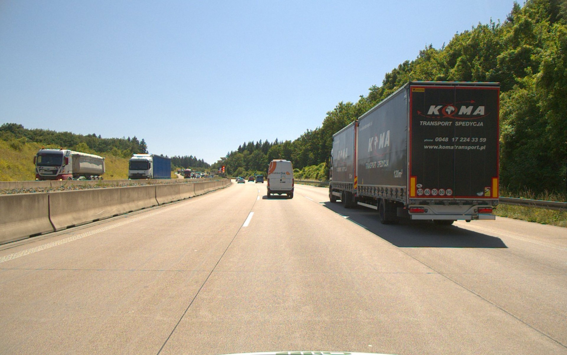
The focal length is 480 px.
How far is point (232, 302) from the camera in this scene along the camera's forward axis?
19.5ft

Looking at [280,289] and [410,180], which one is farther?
[410,180]

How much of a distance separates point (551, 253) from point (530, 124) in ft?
58.6

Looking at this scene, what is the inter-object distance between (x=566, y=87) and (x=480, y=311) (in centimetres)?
2102

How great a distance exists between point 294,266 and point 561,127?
20.7 m

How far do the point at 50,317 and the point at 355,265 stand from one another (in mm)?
5019

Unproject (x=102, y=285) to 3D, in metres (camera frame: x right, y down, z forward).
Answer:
(-2.63, 1.50, 6.78)

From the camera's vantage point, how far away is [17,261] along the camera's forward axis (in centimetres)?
854

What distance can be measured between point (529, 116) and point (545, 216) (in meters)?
10.3

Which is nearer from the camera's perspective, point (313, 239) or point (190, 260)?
point (190, 260)

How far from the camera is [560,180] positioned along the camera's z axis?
23819 millimetres

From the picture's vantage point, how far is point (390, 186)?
1505cm

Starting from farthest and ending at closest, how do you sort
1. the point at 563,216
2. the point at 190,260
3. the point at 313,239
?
1. the point at 563,216
2. the point at 313,239
3. the point at 190,260

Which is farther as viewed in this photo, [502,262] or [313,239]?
[313,239]

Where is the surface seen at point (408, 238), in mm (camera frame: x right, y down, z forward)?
(3155, 1597, 12489)

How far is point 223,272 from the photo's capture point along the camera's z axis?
787 cm

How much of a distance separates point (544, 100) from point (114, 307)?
24504 mm

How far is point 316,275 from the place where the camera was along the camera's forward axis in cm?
763

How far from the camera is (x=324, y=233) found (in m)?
13.6

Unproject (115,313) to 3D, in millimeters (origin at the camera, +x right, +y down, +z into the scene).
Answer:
(-1962, 1504, 5424)

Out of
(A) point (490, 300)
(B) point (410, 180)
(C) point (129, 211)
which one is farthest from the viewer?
(C) point (129, 211)

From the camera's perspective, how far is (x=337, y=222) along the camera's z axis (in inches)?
667

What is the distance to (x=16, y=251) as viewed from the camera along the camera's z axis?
31.7 feet
